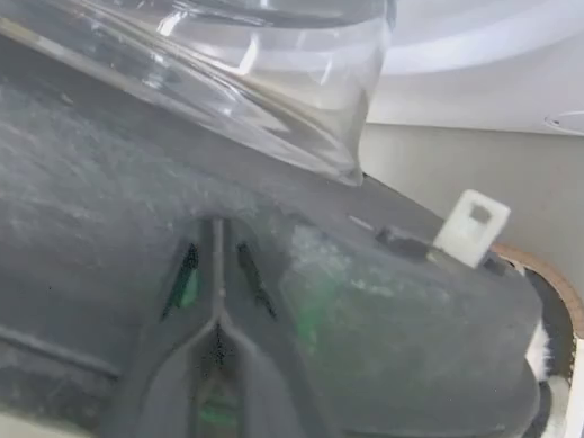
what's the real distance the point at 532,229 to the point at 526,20 Approximately 32.0 cm.
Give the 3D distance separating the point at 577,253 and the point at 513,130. Just about 13.9 cm.
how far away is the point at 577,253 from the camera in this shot Looks like 59.9 cm.
